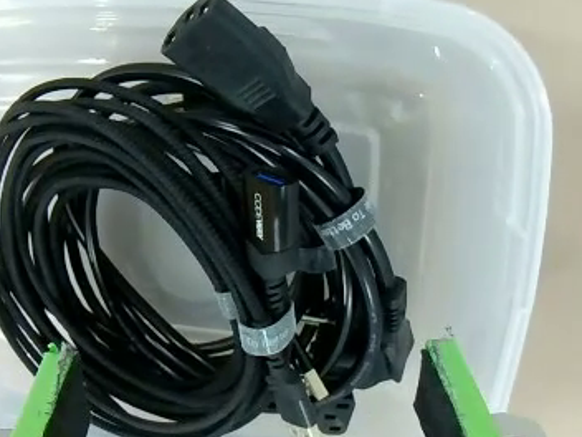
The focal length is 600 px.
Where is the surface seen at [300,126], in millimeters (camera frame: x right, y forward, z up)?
(3, 176, 27)

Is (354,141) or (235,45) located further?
(354,141)

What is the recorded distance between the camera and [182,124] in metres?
0.186

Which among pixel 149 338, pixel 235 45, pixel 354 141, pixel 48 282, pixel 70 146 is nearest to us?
pixel 235 45

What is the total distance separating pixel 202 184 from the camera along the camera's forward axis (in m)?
0.184

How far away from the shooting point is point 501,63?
16.3 centimetres

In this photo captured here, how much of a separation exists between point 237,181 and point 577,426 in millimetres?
258

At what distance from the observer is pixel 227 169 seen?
0.186m

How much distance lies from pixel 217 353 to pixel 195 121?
0.431 feet

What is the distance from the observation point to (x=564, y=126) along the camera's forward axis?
270mm

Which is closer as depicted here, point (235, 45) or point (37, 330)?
point (235, 45)

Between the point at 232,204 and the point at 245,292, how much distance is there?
0.091ft

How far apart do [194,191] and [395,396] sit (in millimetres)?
189

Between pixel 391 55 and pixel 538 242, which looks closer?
pixel 538 242

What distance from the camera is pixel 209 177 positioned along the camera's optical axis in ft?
0.606

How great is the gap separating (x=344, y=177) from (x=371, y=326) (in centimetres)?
5.6

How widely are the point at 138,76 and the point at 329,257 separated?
0.092 meters

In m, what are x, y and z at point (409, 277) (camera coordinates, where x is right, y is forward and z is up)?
(0.059, 0.297, -0.030)

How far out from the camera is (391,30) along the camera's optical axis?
0.559 ft

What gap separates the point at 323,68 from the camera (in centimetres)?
27.4

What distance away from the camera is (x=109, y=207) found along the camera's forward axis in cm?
30.4

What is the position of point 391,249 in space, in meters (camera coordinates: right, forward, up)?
(0.050, 0.294, -0.015)

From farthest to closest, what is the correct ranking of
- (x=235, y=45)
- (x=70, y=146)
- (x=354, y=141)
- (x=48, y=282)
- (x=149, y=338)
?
(x=354, y=141)
(x=149, y=338)
(x=48, y=282)
(x=70, y=146)
(x=235, y=45)
